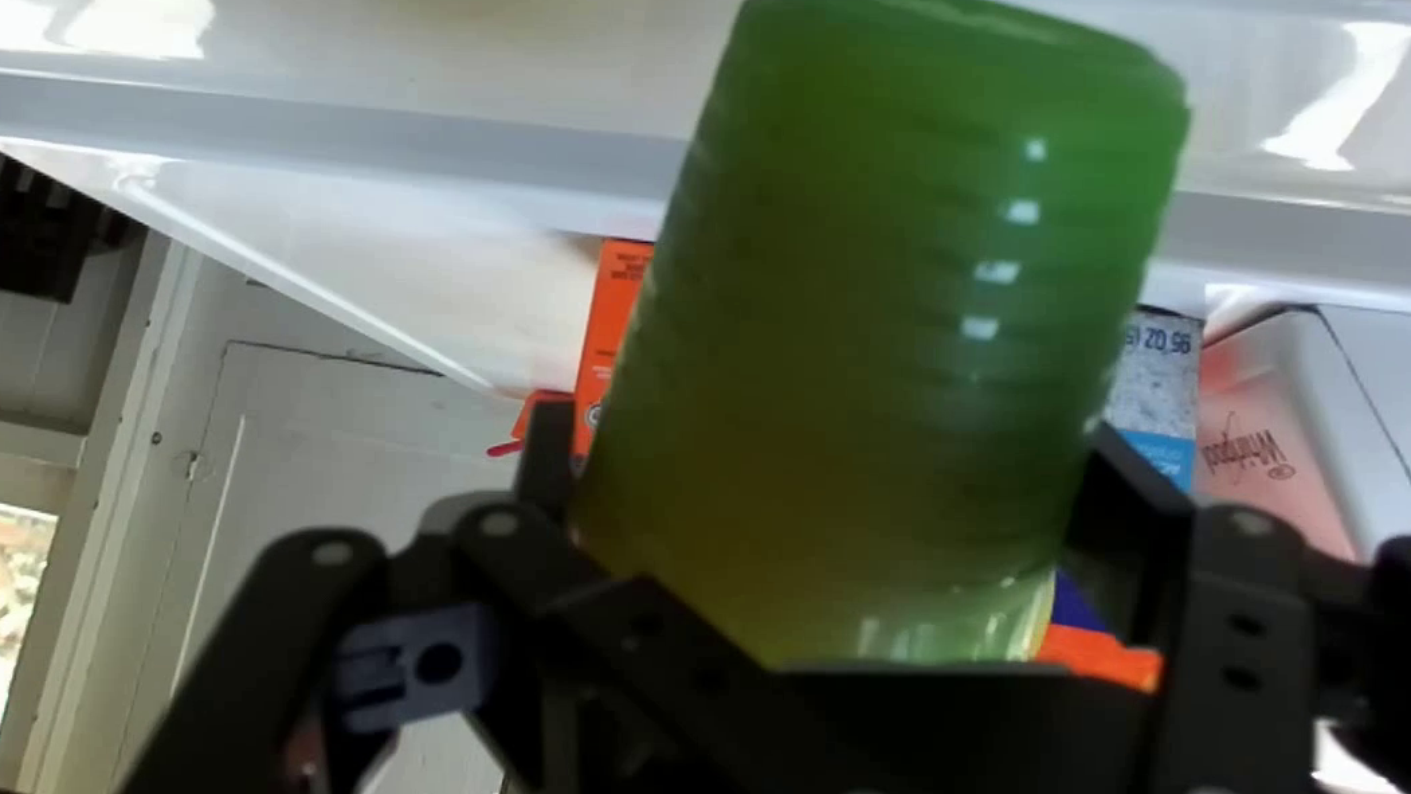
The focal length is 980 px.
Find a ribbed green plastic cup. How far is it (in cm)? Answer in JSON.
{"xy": [863, 376], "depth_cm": 12.1}
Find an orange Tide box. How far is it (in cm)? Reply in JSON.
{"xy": [607, 292], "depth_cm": 38.6}
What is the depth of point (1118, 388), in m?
0.347
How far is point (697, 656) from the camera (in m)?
0.088
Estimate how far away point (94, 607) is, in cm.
138.4
